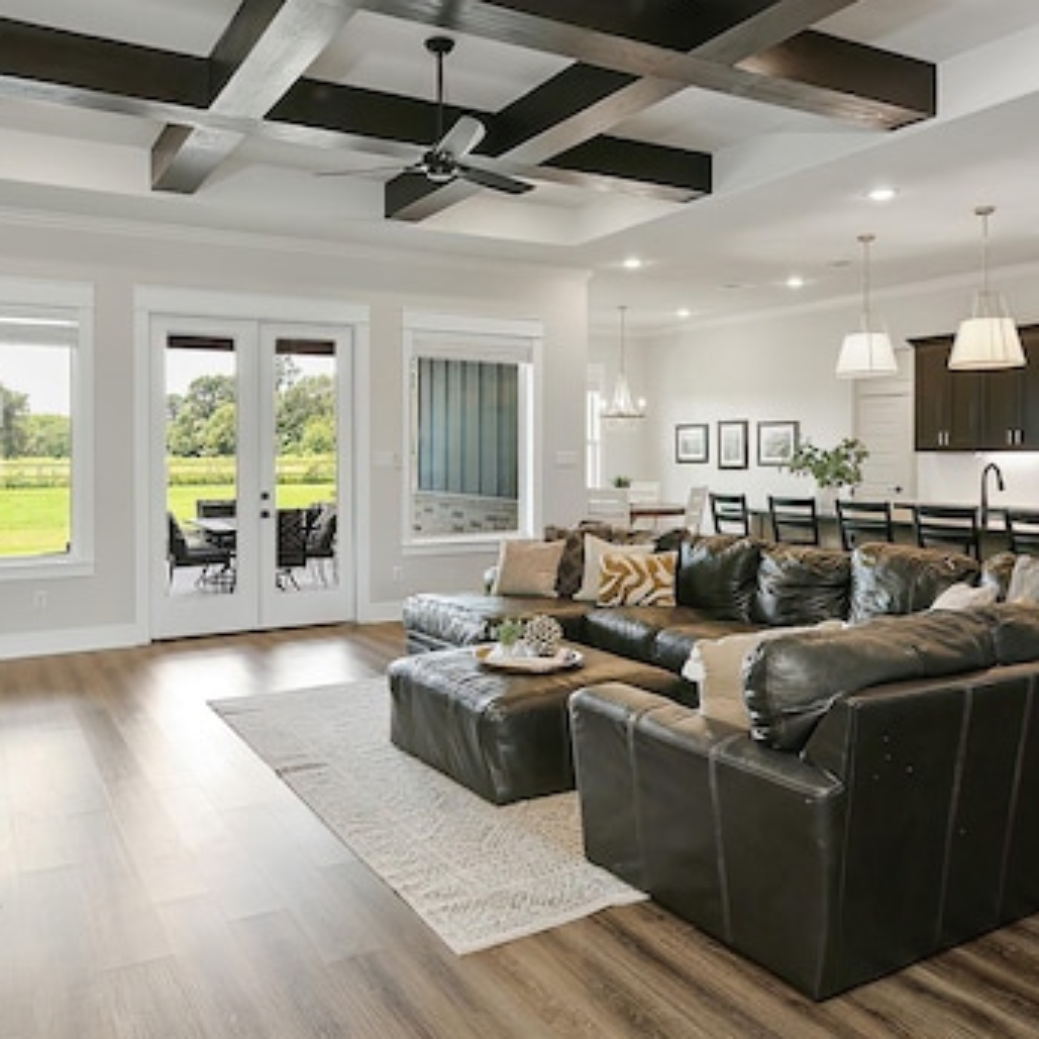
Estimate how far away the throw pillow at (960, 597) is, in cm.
392.4
